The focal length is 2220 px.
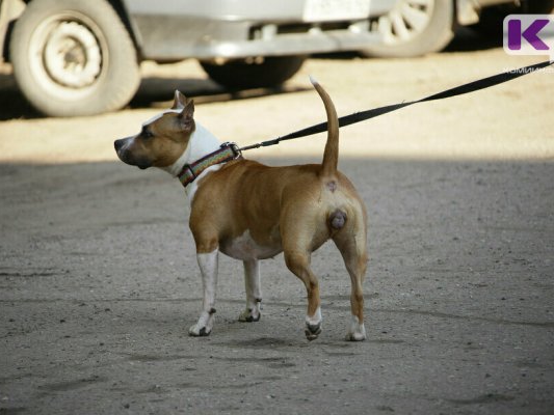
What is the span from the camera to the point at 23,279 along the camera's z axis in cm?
1287

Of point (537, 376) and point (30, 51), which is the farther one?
point (30, 51)

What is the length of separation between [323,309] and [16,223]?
519 cm

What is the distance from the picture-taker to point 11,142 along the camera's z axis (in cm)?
2095

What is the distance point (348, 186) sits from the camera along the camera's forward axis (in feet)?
31.8

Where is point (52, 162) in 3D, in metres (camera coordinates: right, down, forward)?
(-1.96, -0.39, 19.37)

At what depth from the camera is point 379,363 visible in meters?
9.16

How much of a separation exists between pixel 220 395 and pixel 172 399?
189 millimetres

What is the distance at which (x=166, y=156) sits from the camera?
1072 cm

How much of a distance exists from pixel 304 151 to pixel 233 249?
27.8 feet

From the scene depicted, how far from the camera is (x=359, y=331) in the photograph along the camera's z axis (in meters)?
9.85

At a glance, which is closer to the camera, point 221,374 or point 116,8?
point 221,374

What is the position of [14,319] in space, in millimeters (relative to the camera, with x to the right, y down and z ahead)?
(-1324, 563, 11179)

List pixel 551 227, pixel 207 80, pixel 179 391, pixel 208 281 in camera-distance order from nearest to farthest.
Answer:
pixel 179 391 < pixel 208 281 < pixel 551 227 < pixel 207 80

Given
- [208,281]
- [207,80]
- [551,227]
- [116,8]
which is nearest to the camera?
[208,281]

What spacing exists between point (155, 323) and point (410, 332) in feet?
4.74

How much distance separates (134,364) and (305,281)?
0.82 meters

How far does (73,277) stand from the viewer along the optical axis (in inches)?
507

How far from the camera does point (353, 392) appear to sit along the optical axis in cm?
842

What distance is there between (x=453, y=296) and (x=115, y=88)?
10.6 m

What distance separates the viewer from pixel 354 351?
31.4 feet

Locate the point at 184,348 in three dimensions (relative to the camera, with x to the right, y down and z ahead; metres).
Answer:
(-0.41, 0.63, 9.95)
